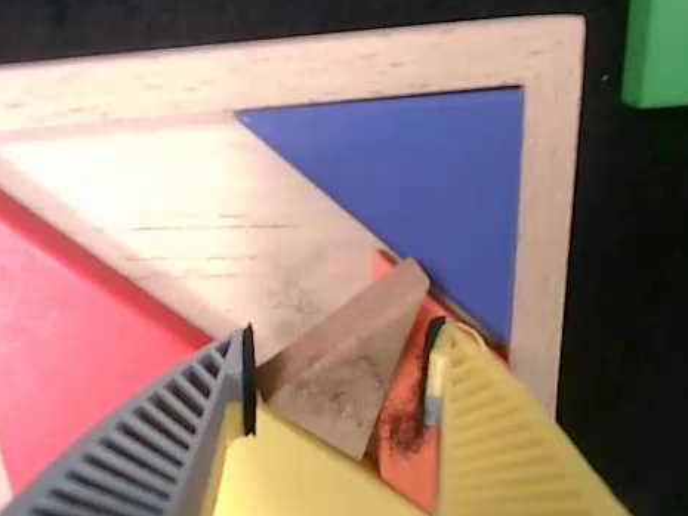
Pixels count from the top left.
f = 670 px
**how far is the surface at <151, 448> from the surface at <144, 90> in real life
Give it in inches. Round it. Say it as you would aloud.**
Two inches

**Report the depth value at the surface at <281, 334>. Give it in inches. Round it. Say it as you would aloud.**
Five inches

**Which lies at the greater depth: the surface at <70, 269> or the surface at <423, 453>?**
The surface at <423, 453>

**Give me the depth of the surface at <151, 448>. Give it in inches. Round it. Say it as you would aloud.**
Four inches

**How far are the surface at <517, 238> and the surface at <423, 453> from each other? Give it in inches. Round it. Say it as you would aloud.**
Two inches

